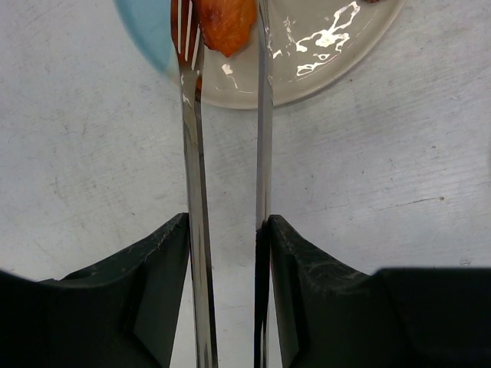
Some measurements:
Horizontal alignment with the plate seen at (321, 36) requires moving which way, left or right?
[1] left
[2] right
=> [2]
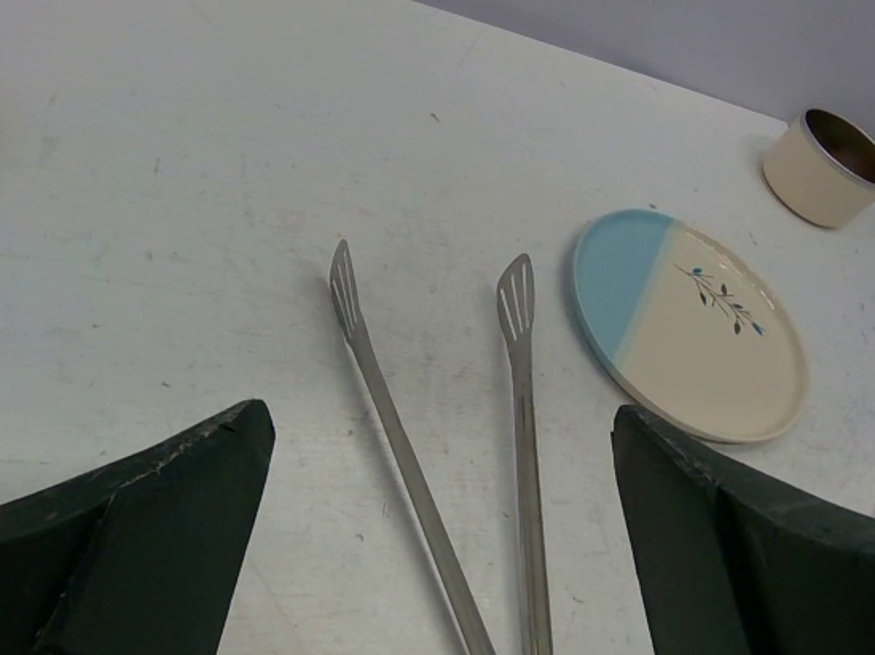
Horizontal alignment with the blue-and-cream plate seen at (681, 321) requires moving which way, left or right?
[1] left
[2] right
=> [2]
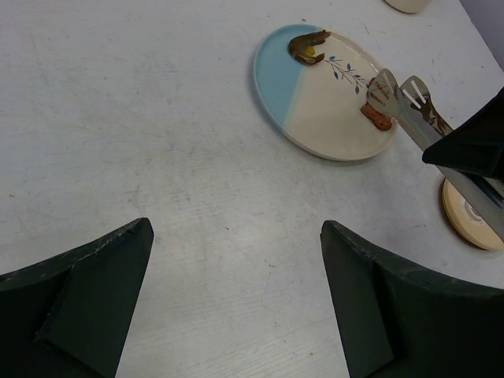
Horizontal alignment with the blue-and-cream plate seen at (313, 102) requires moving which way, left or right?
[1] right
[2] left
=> [1]
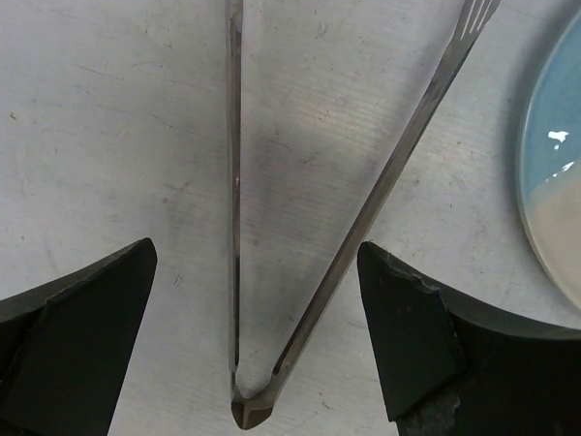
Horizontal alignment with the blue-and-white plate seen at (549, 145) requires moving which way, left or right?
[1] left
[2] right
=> [2]
